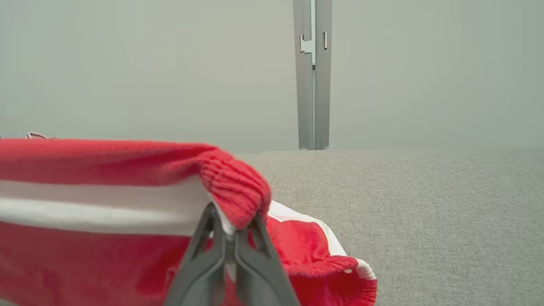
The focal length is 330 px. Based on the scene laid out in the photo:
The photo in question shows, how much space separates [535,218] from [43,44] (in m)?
1.030

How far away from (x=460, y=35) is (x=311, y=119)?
32.4cm

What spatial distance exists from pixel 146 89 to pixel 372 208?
2.201 ft

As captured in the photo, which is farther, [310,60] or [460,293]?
[310,60]

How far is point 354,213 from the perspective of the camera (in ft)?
1.158

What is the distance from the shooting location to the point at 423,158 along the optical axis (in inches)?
18.77

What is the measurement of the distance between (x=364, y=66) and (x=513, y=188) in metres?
0.435

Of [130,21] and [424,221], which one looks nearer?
[424,221]

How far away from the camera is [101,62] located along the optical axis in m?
0.811

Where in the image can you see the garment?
(12, 258)

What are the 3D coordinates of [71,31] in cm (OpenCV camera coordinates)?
(-50.3, -31.1, 78.6)

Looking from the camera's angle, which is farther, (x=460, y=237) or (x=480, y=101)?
(x=480, y=101)

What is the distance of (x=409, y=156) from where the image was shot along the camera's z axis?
48.5 cm

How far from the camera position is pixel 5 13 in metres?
0.784

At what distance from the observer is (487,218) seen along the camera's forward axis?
1.117ft

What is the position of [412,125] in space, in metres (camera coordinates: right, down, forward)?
(0.308, -0.059, 0.796)

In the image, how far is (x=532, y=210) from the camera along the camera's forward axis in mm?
350

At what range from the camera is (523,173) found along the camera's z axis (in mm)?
425
